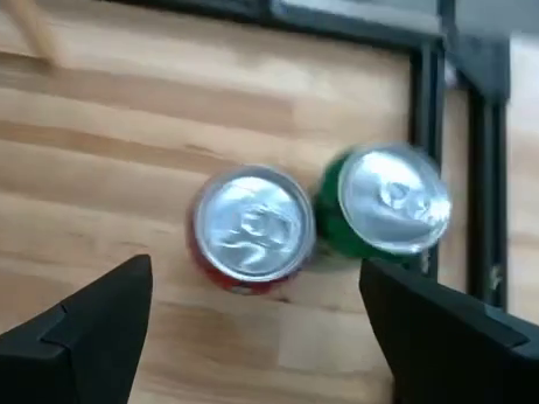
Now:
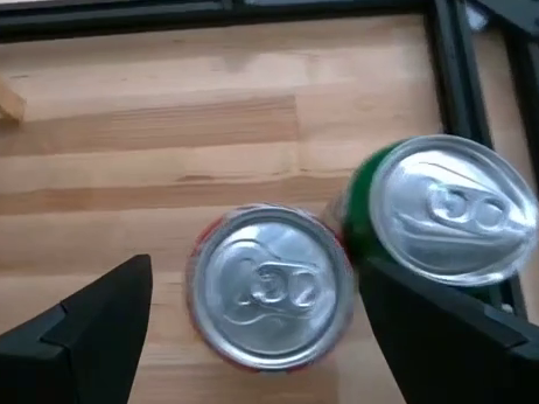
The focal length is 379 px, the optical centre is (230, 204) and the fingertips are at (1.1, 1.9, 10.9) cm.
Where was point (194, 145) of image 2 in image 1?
[202, 121]
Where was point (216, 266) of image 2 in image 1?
[216, 202]
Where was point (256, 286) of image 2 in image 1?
[245, 221]
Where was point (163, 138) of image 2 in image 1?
[177, 108]
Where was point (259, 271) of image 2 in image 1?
[249, 211]
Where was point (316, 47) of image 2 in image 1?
[321, 65]
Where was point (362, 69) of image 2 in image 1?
[353, 92]
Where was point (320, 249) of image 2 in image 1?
[295, 205]
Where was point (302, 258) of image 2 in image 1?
[282, 209]
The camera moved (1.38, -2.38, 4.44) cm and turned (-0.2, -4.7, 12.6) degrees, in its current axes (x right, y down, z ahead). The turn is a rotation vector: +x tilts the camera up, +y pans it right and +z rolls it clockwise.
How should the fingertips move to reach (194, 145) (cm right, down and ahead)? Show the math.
Same point in image 1: (202, 121)
Lens distortion: small
Without the rotation = (202, 121) rotated by (0.2, 4.7, -12.6) degrees = (215, 125)
Disparity in x = 215 - 194 = 21 px
Pixels from centre = 215 - 230 = -15 px
Depth = (focal length * move right - pixels from centre * move ahead) / disparity = (379 * 1.38 - (-15) * 4.44) / 21 = (523.02 - (-66.6)) / 21 = 589.62 / 21 = 28.1 cm
Right of the camera = (x - centre x) * depth / focal length = (194 - 230) * 28.1 / 379 = -2.7 cm
Down from the camera = (y - centre y) * depth / focal length = (145 - 204) * 28.1 / 379 = -4.4 cm
Offset = (right, down, depth) - fingertips = (-2.7, -4.4, 28.1) - (1.1, 1.9, 10.9) = (-3.8, -6.3, 17.2) cm
Between the fingers? no
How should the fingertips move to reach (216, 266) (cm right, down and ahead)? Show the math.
Same point in image 1: (216, 202)
Lens distortion: small
Without the rotation = (216, 202) rotated by (0.2, 4.7, -12.6) degrees = (247, 200)
Disparity in y = 200 - 266 = -66 px
Pixels from centre = 200 - 204 = -4 px
Depth = (focal length * move down - pixels from centre * move ahead) / disparity = (379 * (-2.38) - (-4) * 4.44) / (-66) = (-902.02 - (-17.76)) / (-66) = -884.26 / (-66) = 13.4 cm
Right of the camera = (x - centre x) * depth / focal length = (216 - 230) * 13.4 / 379 = -0.5 cm
Down from the camera = (y - centre y) * depth / focal length = (266 - 204) * 13.4 / 379 = 2.2 cm
Offset = (right, down, depth) - fingertips = (-0.5, 2.2, 13.4) - (1.1, 1.9, 10.9) = (-1.6, 0.3, 2.5) cm
Between the fingers? no
